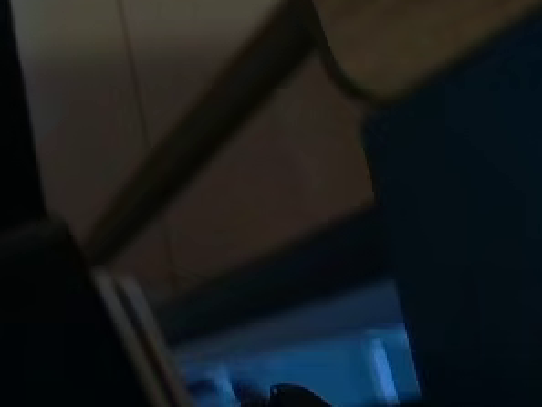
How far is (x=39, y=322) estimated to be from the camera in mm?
106

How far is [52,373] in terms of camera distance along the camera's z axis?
0.10 meters

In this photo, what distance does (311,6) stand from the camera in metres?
0.40

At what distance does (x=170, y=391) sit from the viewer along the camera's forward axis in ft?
0.35

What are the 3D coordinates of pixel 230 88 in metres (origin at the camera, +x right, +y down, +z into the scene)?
(-0.034, -0.092, 0.609)

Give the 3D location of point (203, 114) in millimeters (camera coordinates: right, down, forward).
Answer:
(-59, -75, 639)

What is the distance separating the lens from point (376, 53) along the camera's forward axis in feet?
1.33

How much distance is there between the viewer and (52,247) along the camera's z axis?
108mm

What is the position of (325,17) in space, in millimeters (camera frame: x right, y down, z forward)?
(28, -96, 402)

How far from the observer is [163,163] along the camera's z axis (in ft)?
2.26

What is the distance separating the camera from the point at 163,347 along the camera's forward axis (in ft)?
0.36

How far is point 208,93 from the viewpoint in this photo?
636 millimetres
